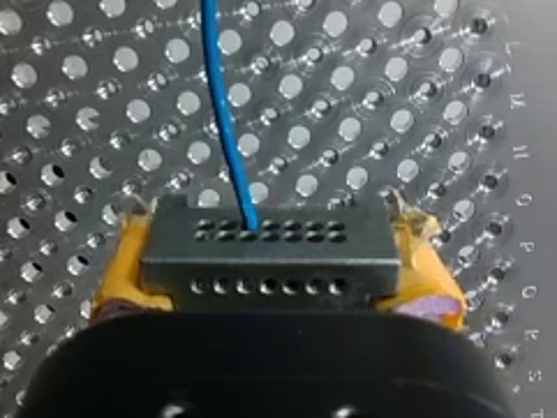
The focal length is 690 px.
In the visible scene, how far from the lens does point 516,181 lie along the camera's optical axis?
273 mm

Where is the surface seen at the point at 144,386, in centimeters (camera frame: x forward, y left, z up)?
(7.6, 1.5, -1.9)

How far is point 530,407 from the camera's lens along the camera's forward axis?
0.306 m

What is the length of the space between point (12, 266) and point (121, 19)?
0.377 ft

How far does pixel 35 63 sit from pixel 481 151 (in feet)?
0.574

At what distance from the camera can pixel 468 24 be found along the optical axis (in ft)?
0.832

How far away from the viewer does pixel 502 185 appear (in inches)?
10.76

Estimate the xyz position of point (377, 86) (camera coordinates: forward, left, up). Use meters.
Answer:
(0.262, -0.038, 0.047)

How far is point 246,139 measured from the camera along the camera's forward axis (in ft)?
0.888

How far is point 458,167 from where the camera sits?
27.2 cm

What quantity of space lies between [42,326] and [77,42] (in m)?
0.124

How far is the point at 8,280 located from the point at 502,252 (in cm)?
20.7

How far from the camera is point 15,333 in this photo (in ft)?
0.995

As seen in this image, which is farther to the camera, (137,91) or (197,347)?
(137,91)

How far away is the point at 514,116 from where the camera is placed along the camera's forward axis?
264mm

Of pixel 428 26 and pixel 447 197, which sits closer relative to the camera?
pixel 428 26

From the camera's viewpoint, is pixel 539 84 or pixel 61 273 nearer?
pixel 539 84

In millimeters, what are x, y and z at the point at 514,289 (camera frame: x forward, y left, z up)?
(288, -97, -33)

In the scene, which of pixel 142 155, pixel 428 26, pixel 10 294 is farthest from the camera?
pixel 10 294

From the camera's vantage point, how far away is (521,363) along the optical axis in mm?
299

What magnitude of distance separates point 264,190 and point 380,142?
0.050m

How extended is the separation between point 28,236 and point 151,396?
0.760 feet

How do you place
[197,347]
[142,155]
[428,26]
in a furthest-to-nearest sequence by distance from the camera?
[142,155]
[428,26]
[197,347]
